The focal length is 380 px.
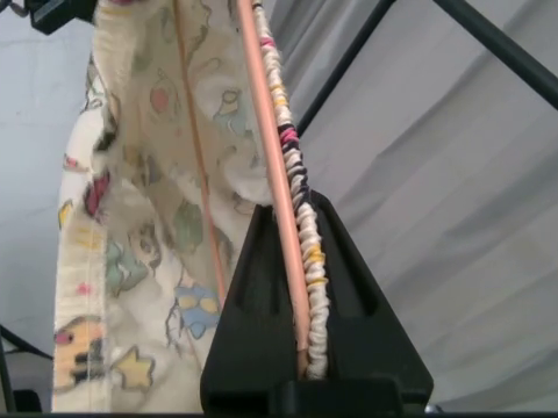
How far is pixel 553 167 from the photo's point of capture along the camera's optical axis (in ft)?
3.853

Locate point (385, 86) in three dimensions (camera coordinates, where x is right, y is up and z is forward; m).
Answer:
(0.429, 0.498, 1.553)

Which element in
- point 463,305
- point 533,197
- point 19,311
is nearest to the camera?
point 19,311

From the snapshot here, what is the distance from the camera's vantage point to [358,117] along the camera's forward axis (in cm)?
166.9

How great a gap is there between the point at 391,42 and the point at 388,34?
0.110 ft

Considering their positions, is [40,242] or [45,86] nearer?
[40,242]

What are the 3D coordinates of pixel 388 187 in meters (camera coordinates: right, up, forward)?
(0.456, 0.090, 1.604)

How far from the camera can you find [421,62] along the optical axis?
56.28 inches

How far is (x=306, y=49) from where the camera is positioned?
5.915ft

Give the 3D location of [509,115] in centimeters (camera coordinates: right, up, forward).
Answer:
(74.1, 30.1, 124.5)

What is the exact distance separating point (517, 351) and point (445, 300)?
272mm

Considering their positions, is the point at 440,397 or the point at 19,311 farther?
the point at 440,397

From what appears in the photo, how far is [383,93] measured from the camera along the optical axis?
156.5 cm

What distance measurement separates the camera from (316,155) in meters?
1.871

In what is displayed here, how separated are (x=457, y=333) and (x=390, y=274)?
0.329 metres

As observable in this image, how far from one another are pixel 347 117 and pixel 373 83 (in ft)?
0.635

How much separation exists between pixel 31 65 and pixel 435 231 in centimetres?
181.4

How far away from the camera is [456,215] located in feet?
4.622

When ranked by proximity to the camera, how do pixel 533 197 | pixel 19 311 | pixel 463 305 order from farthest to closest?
pixel 463 305
pixel 533 197
pixel 19 311

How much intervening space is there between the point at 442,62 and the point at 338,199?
690 millimetres

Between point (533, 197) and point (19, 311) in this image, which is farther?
point (533, 197)

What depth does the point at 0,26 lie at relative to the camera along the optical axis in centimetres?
160.8

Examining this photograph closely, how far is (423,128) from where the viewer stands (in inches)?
57.40
